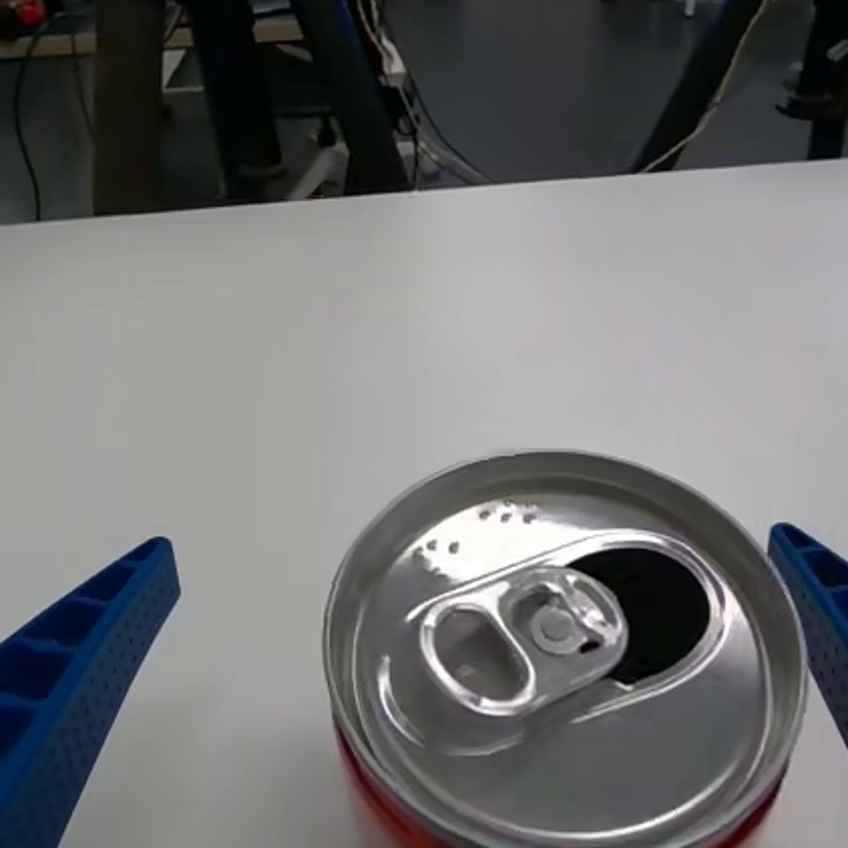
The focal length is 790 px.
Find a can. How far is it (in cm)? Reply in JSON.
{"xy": [527, 710], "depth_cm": 7.9}
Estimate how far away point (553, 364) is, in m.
0.300
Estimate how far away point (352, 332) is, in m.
0.320
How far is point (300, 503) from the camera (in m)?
0.241
